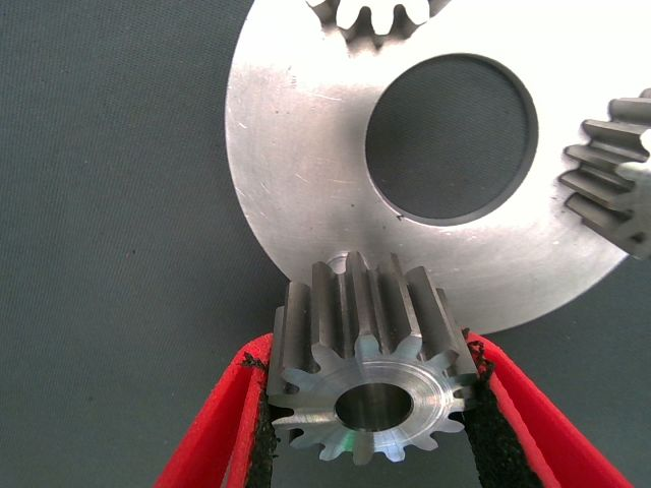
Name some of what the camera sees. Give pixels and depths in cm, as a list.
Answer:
- smaller gear [368,381]: 7.6 cm

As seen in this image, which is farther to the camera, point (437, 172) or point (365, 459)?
point (437, 172)

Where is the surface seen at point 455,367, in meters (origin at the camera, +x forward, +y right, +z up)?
(0.077, 0.025, -0.026)

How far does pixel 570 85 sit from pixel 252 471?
0.398 ft

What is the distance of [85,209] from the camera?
5.51 inches

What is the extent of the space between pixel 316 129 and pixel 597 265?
0.332 feet

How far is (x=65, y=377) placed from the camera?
0.170 m

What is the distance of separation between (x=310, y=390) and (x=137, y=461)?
16.2 cm

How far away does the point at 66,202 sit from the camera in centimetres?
13.9

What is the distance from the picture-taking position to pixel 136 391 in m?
0.170

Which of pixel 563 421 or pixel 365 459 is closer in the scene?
pixel 563 421

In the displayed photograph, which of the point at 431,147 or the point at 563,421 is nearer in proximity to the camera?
the point at 563,421

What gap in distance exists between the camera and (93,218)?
0.141 metres

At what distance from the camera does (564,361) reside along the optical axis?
0.151 metres

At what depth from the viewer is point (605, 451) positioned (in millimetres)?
169

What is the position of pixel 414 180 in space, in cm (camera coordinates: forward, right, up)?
(12.6, 2.7, 1.9)

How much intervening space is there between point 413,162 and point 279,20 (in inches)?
2.23

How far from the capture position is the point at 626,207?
3.70 inches
